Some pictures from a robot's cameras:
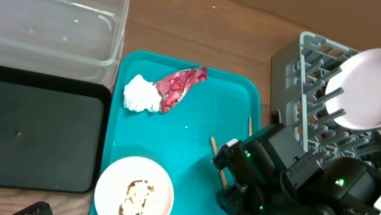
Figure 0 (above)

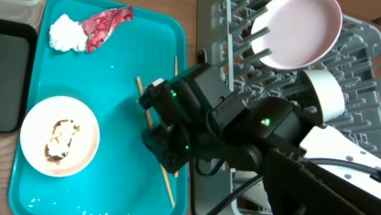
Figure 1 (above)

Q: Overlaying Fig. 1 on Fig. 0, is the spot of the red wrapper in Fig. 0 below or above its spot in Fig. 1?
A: below
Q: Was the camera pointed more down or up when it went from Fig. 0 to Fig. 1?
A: down
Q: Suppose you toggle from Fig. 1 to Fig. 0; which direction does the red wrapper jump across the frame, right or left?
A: right
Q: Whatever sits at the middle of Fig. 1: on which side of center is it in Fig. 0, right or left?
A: right
